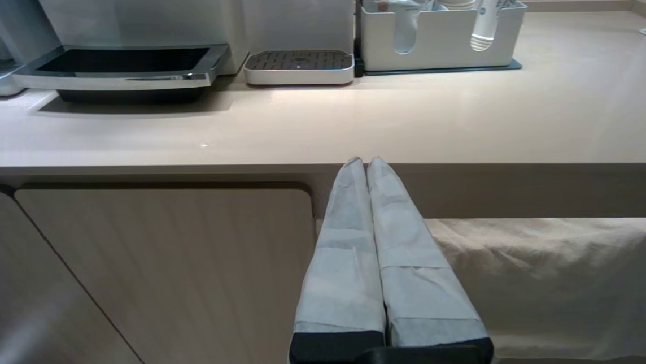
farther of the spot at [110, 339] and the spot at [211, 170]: spot at [110, 339]
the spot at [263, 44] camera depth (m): 0.683
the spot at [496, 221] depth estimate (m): 0.786
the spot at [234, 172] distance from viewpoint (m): 0.468
